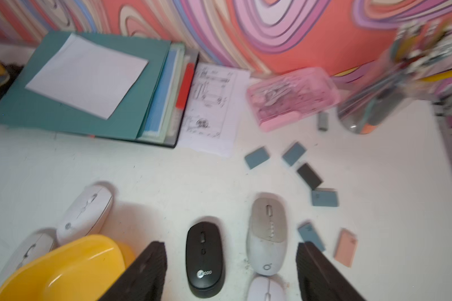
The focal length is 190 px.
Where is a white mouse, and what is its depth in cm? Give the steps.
Pixel: (267, 232)
Edge pixels: (247, 235), (286, 238)
Apparent span = √((286 − 247)² + (238 − 235)²) = 39 px
True span ≈ 6.3 cm
Depth = focal length × true span / apparent span = 190 × 6.3 / 39 = 30.7 cm
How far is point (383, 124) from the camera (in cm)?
43.2
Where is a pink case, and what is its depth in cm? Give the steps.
Pixel: (292, 96)
Edge pixels: (285, 74), (301, 118)
Apparent span = √((301 − 285)² + (118 − 74)²) = 47 px
True span ≈ 10.9 cm
Depth = focal length × true span / apparent span = 190 × 10.9 / 47 = 44.1 cm
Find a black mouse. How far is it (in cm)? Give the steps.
Pixel: (205, 269)
Edge pixels: (185, 261), (223, 258)
Apparent span = √((223 − 185)² + (261 − 258)²) = 38 px
True span ≈ 5.8 cm
Depth = focal length × true span / apparent span = 190 × 5.8 / 38 = 29.0 cm
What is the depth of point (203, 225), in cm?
32.2
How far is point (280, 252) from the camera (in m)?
0.30
